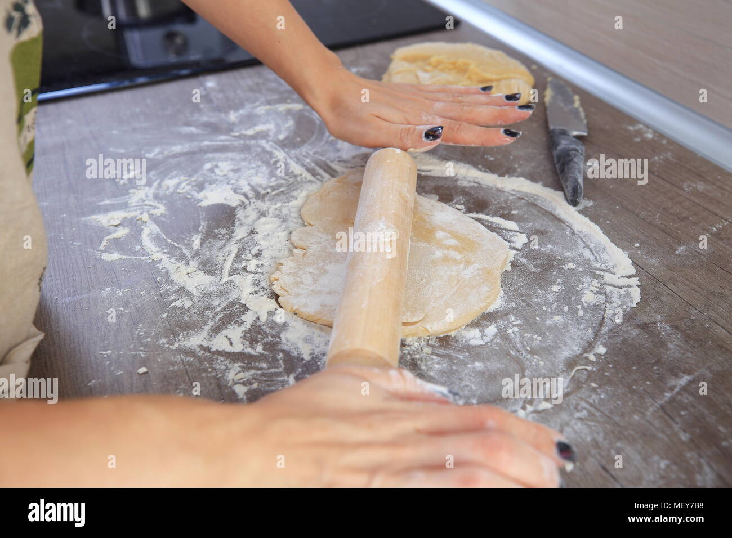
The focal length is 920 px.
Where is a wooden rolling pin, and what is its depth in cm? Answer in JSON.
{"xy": [378, 267], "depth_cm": 79.6}
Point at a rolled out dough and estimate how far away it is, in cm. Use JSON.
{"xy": [431, 272], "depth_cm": 85.9}
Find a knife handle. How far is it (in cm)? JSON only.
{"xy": [568, 162], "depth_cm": 100.3}
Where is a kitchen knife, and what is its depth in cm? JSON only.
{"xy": [564, 137], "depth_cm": 105.4}
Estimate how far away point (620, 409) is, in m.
0.748
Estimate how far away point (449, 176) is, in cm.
101.8
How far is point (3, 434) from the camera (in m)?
0.623
